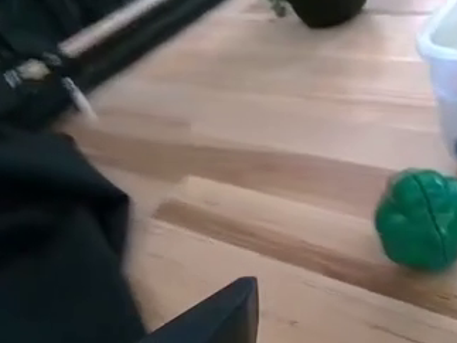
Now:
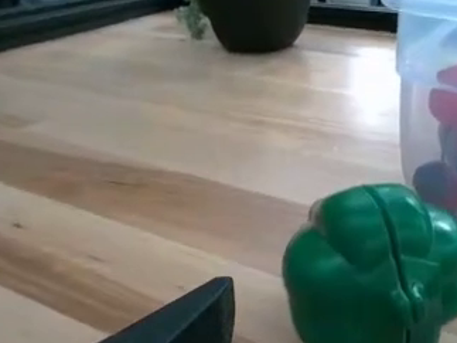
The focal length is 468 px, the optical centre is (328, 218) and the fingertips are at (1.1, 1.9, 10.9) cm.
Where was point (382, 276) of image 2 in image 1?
[425, 224]
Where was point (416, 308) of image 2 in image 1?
[444, 239]
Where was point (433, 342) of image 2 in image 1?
out of view
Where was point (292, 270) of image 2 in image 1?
[379, 223]
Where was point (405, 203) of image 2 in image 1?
[435, 183]
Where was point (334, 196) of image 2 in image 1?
[398, 183]
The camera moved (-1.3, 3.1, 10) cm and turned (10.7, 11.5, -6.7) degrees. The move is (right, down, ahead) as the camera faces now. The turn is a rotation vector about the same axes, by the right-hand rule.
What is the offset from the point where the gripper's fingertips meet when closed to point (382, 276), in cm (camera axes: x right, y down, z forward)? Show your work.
In image 1: (425, 224)
Lens distortion: small
Corrected for the turn = (425, 224) rotated by (-10.7, -11.5, 6.7) degrees = (324, 318)
Shift in x = 324 − 382 = -58 px
Pixels from centre = 324 − 328 = -4 px
Depth = (focal length × move right − pixels from centre × move ahead) / shift = (468 × (-1.3) − (-4) × 10) / (-58) = (-608.4 − (-40)) / (-58) = -568.4 / (-58) = 9.8 cm
Right of the camera = (x − centre x) × depth / focal length = (382 − 328) × 9.8 / 468 = 1.1 cm
Down from the camera = (y − centre y) × depth / focal length = (276 − 218) × 9.8 / 468 = 1.2 cm
Offset = (right, down, depth) − fingertips = (1.1, 1.2, 9.8) − (1.1, 1.9, 10.9) = (0.0, -0.7, -1.1) cm
Between the fingers? yes
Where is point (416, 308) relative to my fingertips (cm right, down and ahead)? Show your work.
In image 1: (444, 239)
Lens distortion: small
Corrected for the turn = (444, 239) rotated by (-10.7, -11.5, 6.7) degrees = (341, 335)
Shift in x = 341 − 416 = -75 px
Pixels from centre = 341 − 328 = 13 px
Depth = (focal length × move right − pixels from centre × move ahead) / shift = (468 × (-1.3) − 13 × 10) / (-75) = (-608.4 − 130) / (-75) = -738.4 / (-75) = 9.8 cm
Right of the camera = (x − centre x) × depth / focal length = (416 − 328) × 9.8 / 468 = 1.8 cm
Down from the camera = (y − centre y) × depth / focal length = (308 − 218) × 9.8 / 468 = 1.9 cm
Offset = (right, down, depth) − fingertips = (1.8, 1.9, 9.8) − (1.1, 1.9, 10.9) = (0.7, 0.0, -1.1) cm
Between the fingers? yes
